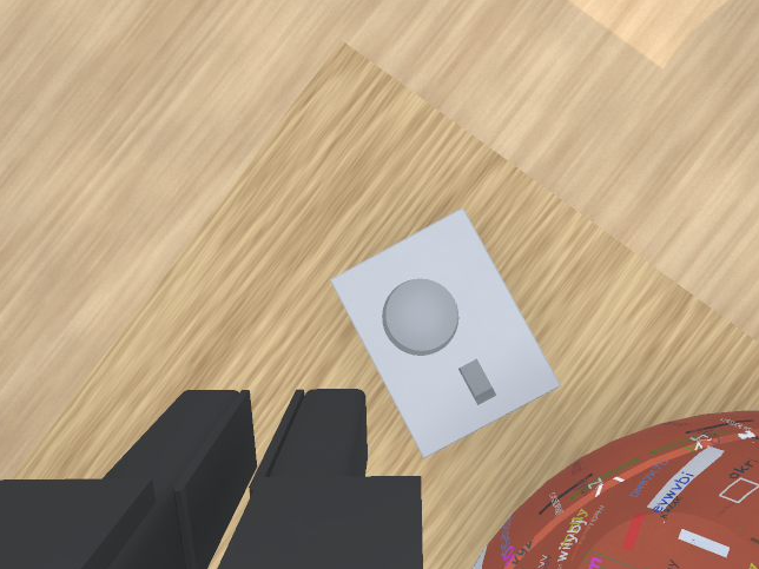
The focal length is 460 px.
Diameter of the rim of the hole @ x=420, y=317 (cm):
2.6 centimeters
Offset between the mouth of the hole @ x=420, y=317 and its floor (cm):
1.0 centimeters
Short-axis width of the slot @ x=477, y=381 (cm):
0.7 centimeters
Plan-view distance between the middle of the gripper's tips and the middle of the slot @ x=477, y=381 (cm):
4.7 centimeters
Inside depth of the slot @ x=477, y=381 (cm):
1.1 centimeters
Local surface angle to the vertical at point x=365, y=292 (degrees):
90 deg
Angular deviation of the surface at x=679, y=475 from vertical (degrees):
53 deg
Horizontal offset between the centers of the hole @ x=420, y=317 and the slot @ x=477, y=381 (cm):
2.9 centimeters
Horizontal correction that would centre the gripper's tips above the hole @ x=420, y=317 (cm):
3.3 centimeters
